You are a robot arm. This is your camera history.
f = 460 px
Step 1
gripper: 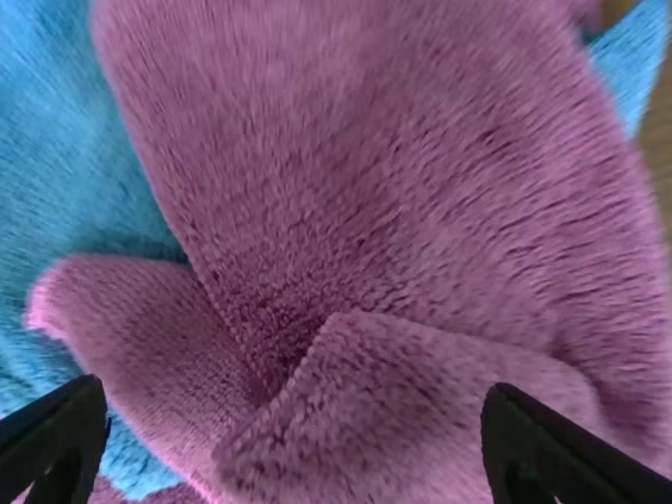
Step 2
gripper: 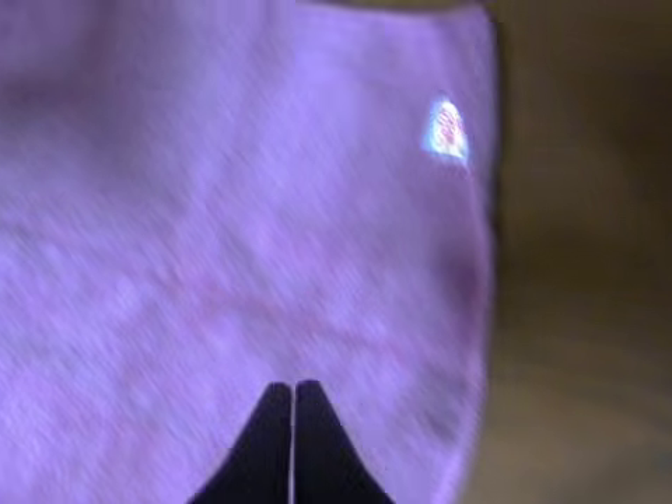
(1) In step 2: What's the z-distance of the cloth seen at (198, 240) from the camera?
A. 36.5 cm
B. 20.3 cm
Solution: B. 20.3 cm
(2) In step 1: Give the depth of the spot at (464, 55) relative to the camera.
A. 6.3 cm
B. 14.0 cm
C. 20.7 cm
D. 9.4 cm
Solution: B. 14.0 cm
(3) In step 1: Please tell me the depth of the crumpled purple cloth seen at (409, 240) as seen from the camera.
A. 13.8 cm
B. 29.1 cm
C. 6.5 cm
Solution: A. 13.8 cm
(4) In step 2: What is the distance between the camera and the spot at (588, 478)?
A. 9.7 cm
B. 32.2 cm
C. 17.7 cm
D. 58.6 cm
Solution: C. 17.7 cm
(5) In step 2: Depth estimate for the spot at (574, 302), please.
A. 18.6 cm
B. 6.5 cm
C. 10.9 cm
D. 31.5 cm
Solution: A. 18.6 cm
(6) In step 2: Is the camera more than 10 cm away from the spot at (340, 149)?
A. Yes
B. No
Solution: A. Yes
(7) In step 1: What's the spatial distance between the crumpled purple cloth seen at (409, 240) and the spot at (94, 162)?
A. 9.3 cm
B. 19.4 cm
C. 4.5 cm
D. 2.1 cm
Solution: A. 9.3 cm
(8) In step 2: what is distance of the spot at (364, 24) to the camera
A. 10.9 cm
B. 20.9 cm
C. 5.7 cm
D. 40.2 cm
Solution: B. 20.9 cm
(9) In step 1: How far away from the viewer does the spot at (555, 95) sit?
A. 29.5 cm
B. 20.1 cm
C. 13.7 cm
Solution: C. 13.7 cm
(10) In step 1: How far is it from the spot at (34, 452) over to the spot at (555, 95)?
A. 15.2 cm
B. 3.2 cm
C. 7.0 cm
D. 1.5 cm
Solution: A. 15.2 cm
